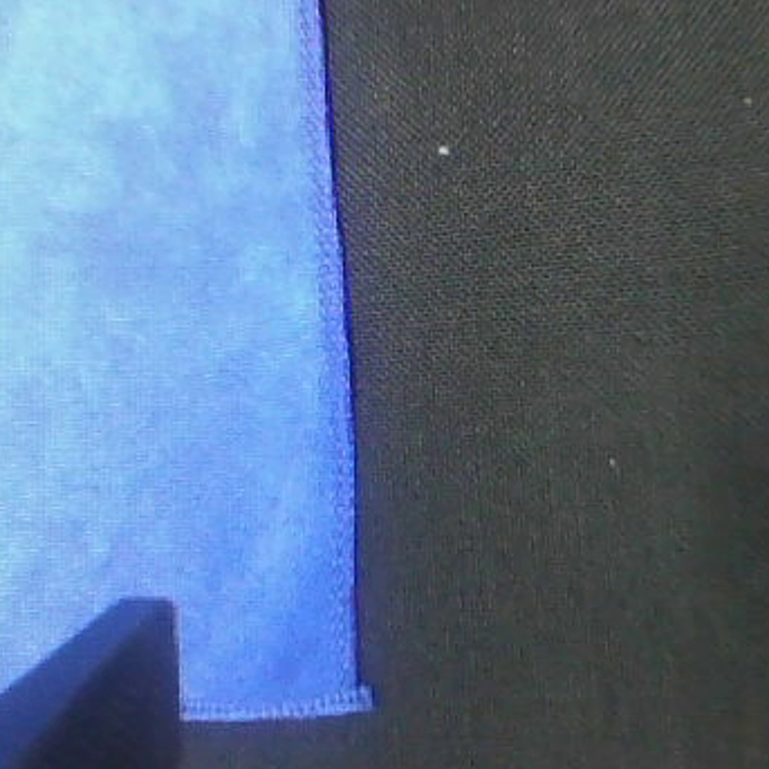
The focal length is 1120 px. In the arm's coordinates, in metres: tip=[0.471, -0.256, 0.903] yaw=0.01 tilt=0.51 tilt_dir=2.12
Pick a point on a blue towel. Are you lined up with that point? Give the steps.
Blue towel: at (57, 350)
Going straight down, the gripper lands at: (637, 563)
Gap right in the picture ≈ -0.164 m
Gap up in the picture ≈ 0.055 m
Picture right, in the arm's axes = (cos(yaw), sin(yaw)) = (cos(0.01), sin(0.01)) = (1.000, 0.010)
Picture up, in the arm's axes = (-sin(yaw), cos(yaw)) = (-0.010, 1.000)
Move = gap right * picture right + gap up * picture up = -0.164 * (1.000, 0.010) + 0.055 * (-0.010, 1.000) = (-0.165, 0.053) m
Goal = tip + move = (0.471, -0.256) + (-0.165, 0.053) = (0.306, -0.203) m
Length of the move = sqrt((-0.165)^2 + 0.053^2) = 0.173 m
Lined up (within 0.02 m)? 0.173 >= 0.02, so no
